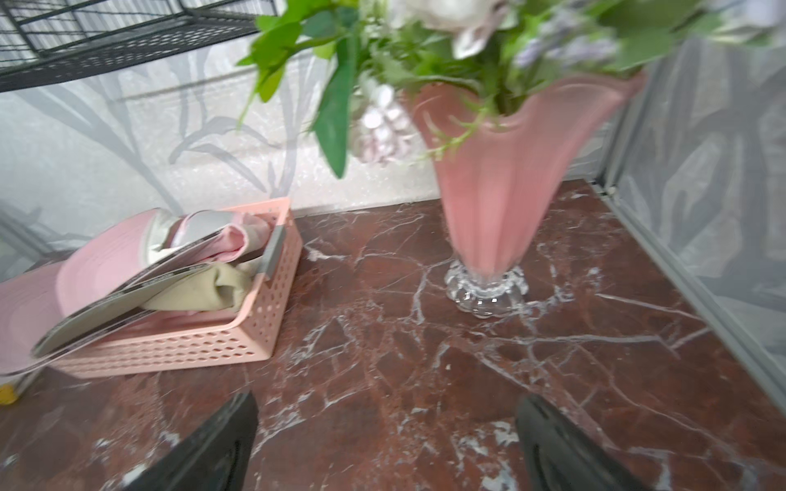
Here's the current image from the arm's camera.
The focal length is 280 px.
Is the beige cap at 203,289 rightward of where the gripper currently is? Reply YES or NO. Answer: NO
How should I move, left or right, to get my gripper in line with the pink vase at 494,203? Answer: It's right for the pink vase at 494,203.
In the end effector frame, what up/down move lines me up with the pink vase at 494,203? (in inches) Answer: That's 0.9 inches up, gripper frame.
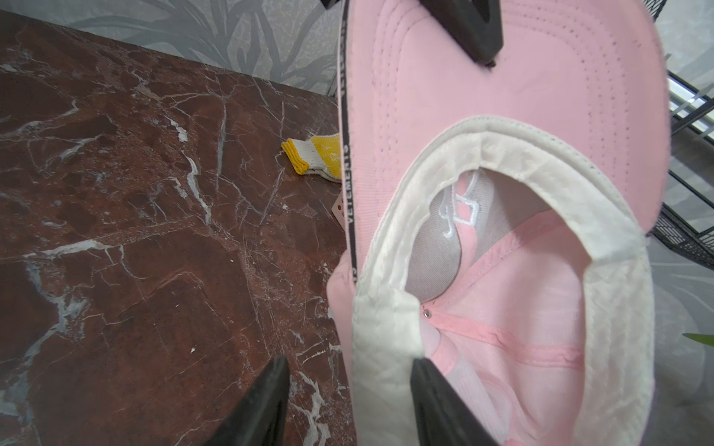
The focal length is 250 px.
Is the white sweatband at 483,135 rightward of where the gripper currently is? Reply YES or NO. Answer: YES
How should I move, left or right, to get my gripper in line with the yellow-and-white glove at 317,157? Answer: It's left for the yellow-and-white glove at 317,157.
In the end effector frame, what up/down move lines me up with the white sweatband at 483,135? (in inches) Answer: That's 2.8 inches up, gripper frame.
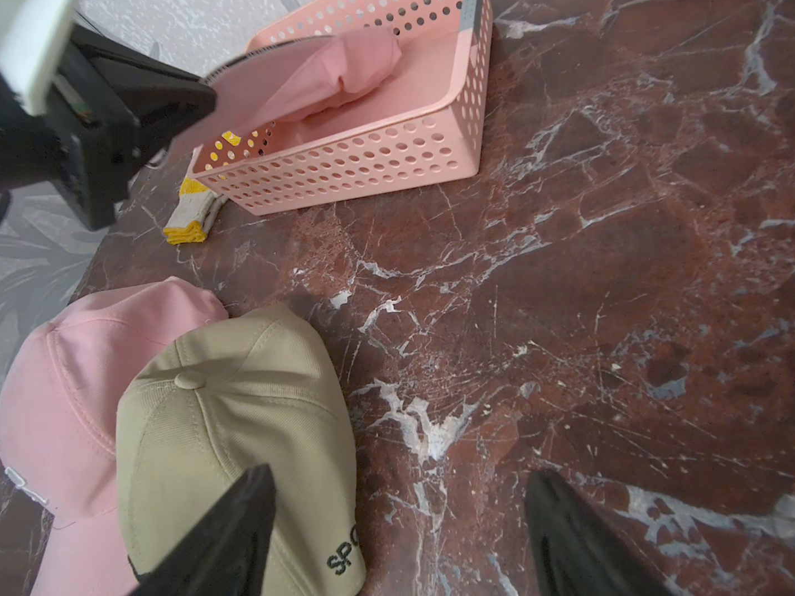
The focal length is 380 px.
Is the beige cap at 233,424 rightward of where the gripper currently is? Reply YES or NO. Answer: NO
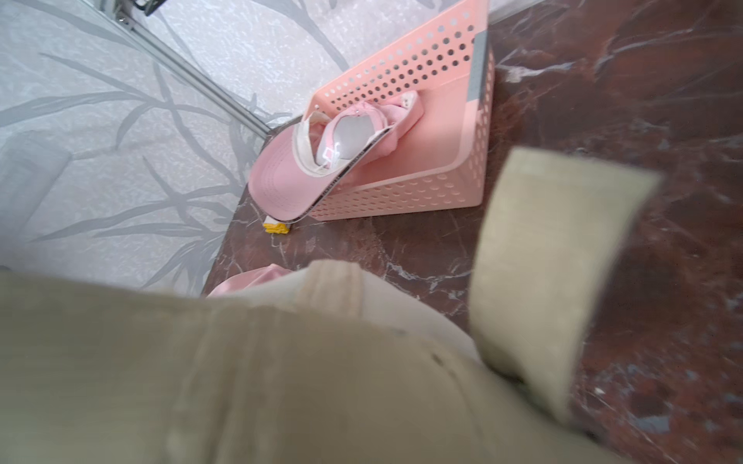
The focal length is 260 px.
Is the cap at 281,382 rightward of where the gripper currently is? Reply YES or NO. Answer: NO
